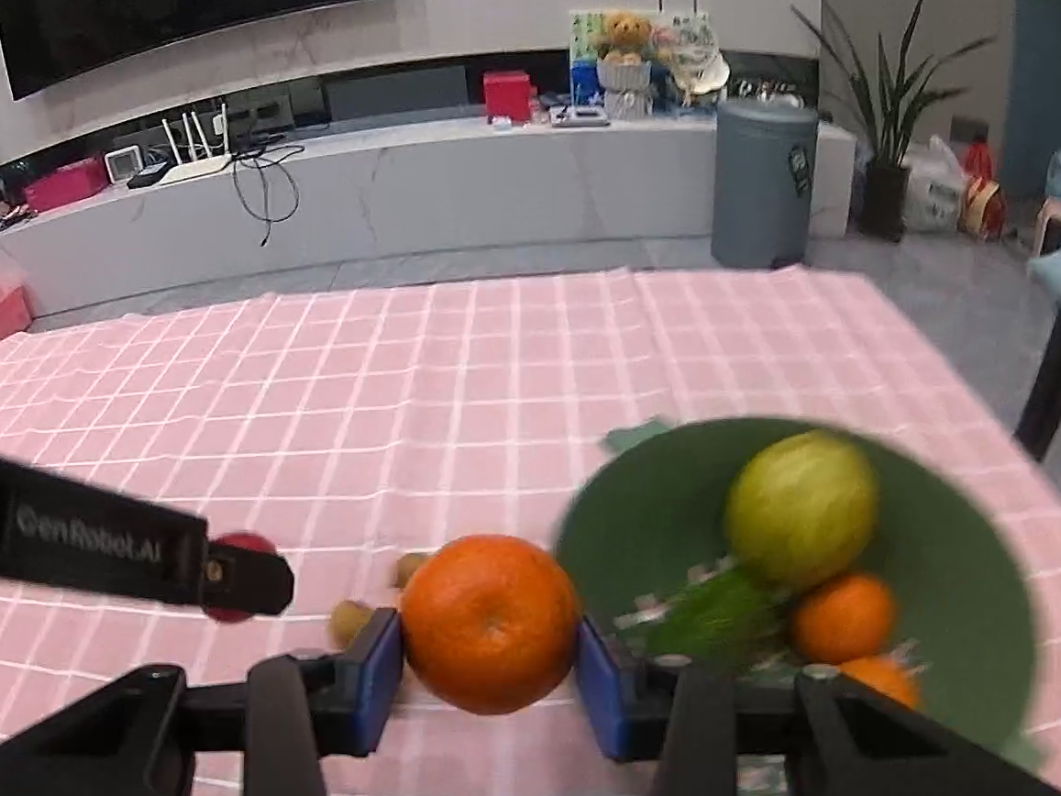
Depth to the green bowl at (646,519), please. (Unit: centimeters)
Roughly 29.9 centimeters.
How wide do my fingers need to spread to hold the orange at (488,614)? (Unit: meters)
0.036 meters, roughly.
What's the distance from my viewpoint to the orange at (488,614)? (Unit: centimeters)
The camera is 13.3 centimeters from the orange at (488,614).
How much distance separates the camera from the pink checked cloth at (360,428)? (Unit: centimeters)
Maybe 45.7 centimeters.
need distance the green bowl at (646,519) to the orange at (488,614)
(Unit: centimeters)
They're about 18.0 centimeters apart.
